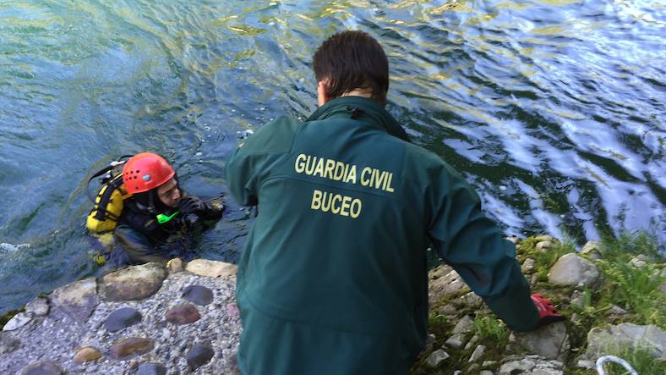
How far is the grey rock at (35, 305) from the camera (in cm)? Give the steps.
Endpoints: (24, 308), (50, 308)
Physical size ≈ 18.1 cm
Size in pixels = 50 − 24 = 26 px
Focal length ≈ 600 px
Distance from the camera = focal length × physical size / size in pixels = 600 × 18.1 / 26 = 417.7 cm
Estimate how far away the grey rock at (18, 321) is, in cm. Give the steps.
Endpoints: (4, 331), (28, 313)
Physical size ≈ 20.6 cm
Size in pixels = √((28 − 4)² + (331 − 313)²) = 30 px
Distance from the camera = focal length × physical size / size in pixels = 600 × 20.6 / 30 = 412.0 cm
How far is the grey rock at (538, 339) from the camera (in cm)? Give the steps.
Endpoints: (507, 350), (569, 339)
Physical size ≈ 32.3 cm
Size in pixels = √((569 − 507)² + (350 − 339)²) = 63 px
Distance from the camera = focal length × physical size / size in pixels = 600 × 32.3 / 63 = 307.6 cm
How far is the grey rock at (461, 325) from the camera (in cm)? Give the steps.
Endpoints: (453, 329), (474, 329)
Physical size ≈ 12.2 cm
Size in pixels = 474 − 453 = 21 px
Distance from the camera = focal length × physical size / size in pixels = 600 × 12.2 / 21 = 348.6 cm
